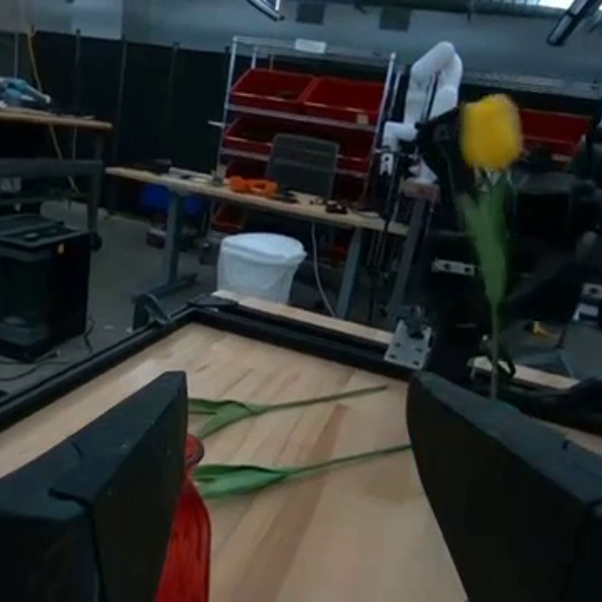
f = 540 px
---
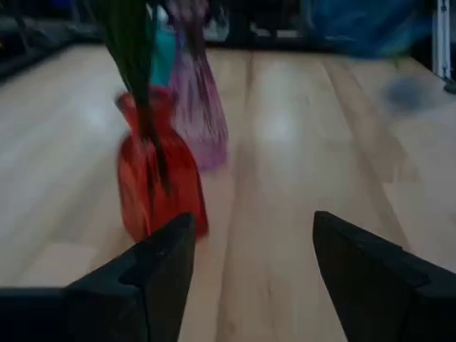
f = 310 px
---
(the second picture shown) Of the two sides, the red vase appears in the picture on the left.
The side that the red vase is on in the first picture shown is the left.
